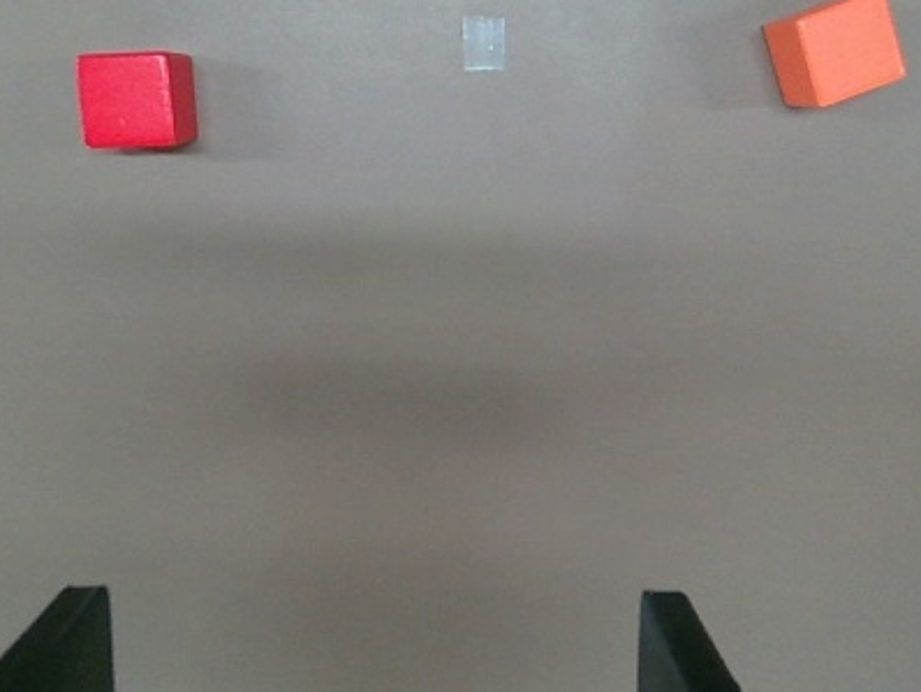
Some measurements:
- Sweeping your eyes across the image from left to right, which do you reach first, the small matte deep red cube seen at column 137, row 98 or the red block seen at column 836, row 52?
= the small matte deep red cube
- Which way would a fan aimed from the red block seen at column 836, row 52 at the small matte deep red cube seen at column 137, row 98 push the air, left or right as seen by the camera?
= left
